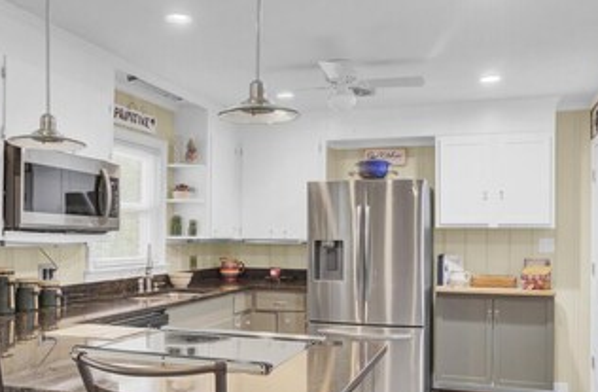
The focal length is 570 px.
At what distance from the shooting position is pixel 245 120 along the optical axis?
97.1 inches

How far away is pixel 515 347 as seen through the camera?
15.4ft

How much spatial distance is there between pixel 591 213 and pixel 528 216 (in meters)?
0.51

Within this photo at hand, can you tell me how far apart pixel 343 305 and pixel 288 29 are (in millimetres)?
2254

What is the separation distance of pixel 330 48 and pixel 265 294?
92.9 inches

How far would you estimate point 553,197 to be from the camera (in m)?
4.75

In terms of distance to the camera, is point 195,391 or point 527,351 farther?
point 527,351

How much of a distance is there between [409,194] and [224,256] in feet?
6.98

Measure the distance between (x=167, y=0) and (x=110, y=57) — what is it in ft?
2.97

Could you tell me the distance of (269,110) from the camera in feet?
7.50

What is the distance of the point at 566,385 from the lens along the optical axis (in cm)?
471

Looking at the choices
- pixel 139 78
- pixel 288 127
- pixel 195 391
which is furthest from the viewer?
pixel 288 127

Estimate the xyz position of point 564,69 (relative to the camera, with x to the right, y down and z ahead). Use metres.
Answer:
(1.84, -0.86, 4.01)

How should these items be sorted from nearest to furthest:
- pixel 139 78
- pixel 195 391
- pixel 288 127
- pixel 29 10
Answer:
pixel 195 391, pixel 29 10, pixel 139 78, pixel 288 127

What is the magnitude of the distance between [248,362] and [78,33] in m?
2.41

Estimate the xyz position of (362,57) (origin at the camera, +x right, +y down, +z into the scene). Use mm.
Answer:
(419, -894, 3849)

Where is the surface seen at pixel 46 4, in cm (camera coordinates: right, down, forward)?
(-123, -92, 291)

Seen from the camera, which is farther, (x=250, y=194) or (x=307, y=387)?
(x=250, y=194)

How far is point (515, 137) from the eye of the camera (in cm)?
484

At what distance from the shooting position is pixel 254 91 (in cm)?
232

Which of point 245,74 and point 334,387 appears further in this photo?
point 245,74

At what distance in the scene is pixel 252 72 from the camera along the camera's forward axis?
4.27 m

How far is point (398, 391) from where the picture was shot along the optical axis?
439 centimetres
